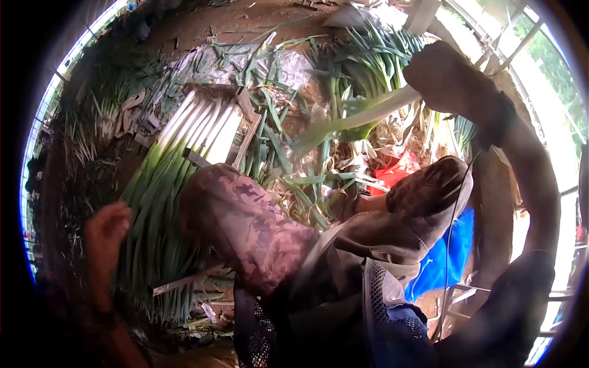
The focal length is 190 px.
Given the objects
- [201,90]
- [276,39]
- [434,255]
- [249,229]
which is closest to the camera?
[249,229]

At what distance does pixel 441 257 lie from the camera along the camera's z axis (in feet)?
2.12

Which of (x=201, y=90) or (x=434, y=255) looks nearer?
(x=201, y=90)

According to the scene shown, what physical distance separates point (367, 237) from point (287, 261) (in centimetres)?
22.7

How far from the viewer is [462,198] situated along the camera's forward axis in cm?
33.8

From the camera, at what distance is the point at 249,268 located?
0.36 m

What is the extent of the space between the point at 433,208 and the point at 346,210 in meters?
0.43

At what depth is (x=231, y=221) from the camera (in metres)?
0.34

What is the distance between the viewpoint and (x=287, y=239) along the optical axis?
1.472 feet

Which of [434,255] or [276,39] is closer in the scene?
[434,255]

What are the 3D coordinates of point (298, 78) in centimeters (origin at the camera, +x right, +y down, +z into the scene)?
(-5.1, -62.7, 96.4)

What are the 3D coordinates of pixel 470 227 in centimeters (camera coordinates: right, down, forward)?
(85.9, 21.3, 70.2)

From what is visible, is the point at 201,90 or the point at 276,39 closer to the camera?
the point at 201,90

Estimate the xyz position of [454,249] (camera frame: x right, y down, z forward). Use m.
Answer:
(0.726, 0.311, 0.684)

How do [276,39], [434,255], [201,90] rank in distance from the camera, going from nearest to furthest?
[201,90] → [434,255] → [276,39]

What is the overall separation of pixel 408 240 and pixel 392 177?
425 millimetres

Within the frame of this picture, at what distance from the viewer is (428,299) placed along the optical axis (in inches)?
28.26

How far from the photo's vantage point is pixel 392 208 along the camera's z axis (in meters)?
0.56

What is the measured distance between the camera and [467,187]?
33.7 centimetres

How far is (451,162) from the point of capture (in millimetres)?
355

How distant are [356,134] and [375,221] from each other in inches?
10.24

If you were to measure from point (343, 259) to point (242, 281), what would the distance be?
0.24m

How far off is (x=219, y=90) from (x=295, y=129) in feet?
1.38
